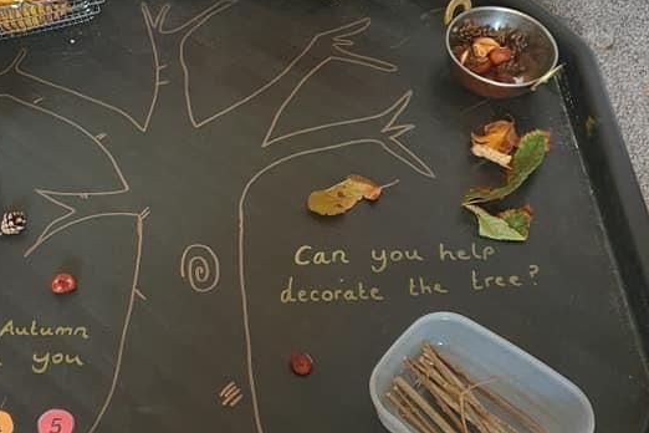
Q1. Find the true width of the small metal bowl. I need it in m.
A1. 0.14

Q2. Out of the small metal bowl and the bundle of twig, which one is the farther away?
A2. small metal bowl

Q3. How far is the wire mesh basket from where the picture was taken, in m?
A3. 1.76

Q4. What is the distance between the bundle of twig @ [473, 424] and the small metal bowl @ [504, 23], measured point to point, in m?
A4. 0.54

